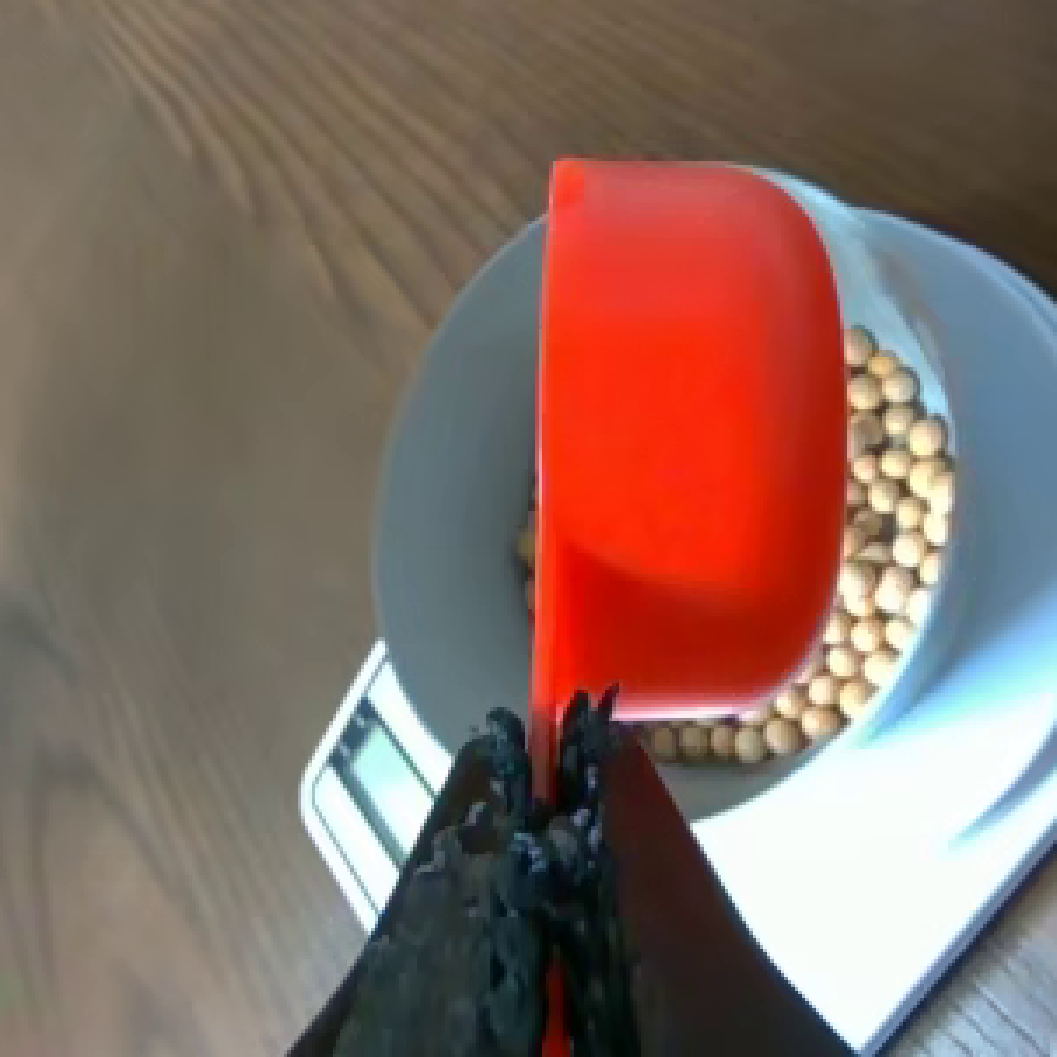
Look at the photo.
Q1. Estimate the red-orange plastic scoop at pixel (694,372)'s real width, not how big it looks in the image. Tell me briefly.
A1. Looks like 2.9cm.

Q2. depth from camera for the red-orange plastic scoop at pixel (694,372)
Tell me briefly.
A2. About 10.7cm.

